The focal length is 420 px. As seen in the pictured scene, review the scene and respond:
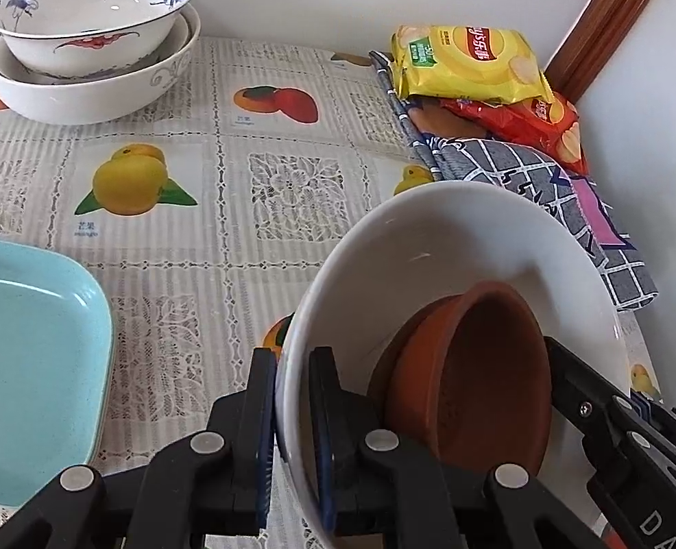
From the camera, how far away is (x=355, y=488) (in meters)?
0.072

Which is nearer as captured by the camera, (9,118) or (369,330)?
(369,330)

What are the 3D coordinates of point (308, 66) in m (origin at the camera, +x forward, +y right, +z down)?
(0.432, -0.029, -0.233)

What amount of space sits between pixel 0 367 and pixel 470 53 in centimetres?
51.0

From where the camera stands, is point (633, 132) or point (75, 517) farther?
point (633, 132)

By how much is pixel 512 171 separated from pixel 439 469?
1.231 feet

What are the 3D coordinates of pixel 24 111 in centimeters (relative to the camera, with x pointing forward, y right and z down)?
(23.4, -23.3, -12.2)

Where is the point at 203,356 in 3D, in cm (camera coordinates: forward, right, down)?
(24.1, -8.0, 5.0)

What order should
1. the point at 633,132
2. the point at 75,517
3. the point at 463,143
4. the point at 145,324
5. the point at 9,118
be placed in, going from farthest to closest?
the point at 633,132, the point at 463,143, the point at 9,118, the point at 145,324, the point at 75,517

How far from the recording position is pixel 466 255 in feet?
0.454

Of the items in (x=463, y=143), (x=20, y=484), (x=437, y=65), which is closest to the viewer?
(x=20, y=484)

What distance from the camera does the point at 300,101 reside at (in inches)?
15.51

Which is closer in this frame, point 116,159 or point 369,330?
point 369,330

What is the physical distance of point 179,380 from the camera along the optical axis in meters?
0.229

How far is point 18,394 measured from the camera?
7.01 inches

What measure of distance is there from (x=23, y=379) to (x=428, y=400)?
21.8cm

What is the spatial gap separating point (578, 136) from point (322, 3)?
0.353m

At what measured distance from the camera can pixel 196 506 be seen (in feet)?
0.207

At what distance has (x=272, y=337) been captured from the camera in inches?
10.40

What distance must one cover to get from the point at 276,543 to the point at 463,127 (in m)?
0.452

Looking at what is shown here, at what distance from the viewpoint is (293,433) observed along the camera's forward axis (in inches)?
3.36

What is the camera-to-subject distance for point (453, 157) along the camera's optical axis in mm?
358

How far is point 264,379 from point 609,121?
2.303 ft
